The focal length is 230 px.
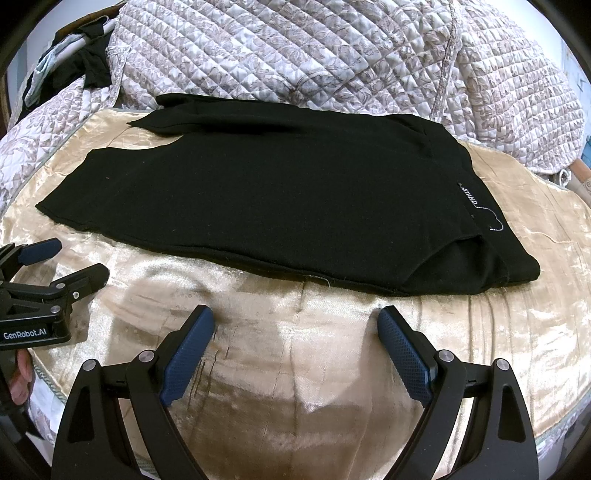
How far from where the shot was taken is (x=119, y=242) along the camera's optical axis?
0.142 m

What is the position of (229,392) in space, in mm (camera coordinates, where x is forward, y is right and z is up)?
(85, -29, -66)

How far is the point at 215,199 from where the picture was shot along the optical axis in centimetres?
16.6

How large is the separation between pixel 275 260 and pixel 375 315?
0.202ft

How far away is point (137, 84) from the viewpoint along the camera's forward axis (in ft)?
1.114

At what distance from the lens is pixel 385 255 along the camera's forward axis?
0.416 feet

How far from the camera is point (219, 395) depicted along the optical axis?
84 mm

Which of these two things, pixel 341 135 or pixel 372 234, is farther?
pixel 341 135

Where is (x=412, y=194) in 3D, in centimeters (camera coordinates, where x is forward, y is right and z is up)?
(17.1, 10.0, 4.6)

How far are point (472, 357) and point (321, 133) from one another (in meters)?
0.259

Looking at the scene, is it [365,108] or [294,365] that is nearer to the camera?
[294,365]

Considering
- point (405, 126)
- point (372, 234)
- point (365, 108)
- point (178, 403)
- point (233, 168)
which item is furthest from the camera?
point (365, 108)

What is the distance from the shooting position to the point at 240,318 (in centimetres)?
11.0

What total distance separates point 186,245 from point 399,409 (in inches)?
5.92

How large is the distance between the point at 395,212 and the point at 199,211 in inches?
5.66

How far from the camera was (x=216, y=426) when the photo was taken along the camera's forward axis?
0.242 feet

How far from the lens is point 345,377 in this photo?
0.092 metres
